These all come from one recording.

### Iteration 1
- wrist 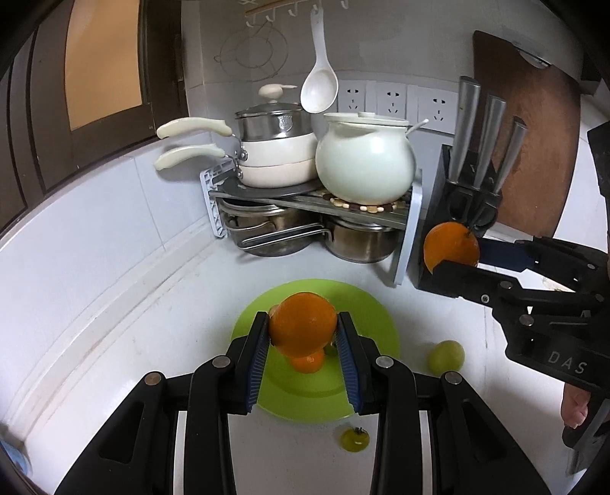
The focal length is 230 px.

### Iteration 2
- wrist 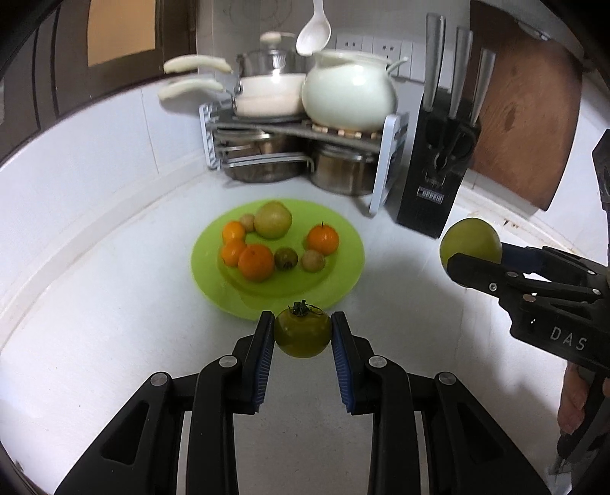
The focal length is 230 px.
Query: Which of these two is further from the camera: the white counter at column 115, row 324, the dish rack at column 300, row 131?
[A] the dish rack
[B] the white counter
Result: [A] the dish rack
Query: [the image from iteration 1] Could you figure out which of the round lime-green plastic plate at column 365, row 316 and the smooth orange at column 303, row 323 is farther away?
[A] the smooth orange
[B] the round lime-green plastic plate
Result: [B] the round lime-green plastic plate
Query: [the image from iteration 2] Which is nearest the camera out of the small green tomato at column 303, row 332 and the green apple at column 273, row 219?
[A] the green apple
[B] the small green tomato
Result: [B] the small green tomato
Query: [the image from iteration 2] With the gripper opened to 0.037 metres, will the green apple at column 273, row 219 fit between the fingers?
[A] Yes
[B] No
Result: [B] No
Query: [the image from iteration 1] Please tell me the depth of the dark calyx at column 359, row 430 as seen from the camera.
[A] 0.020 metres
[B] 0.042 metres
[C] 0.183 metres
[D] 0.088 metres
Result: [C] 0.183 metres
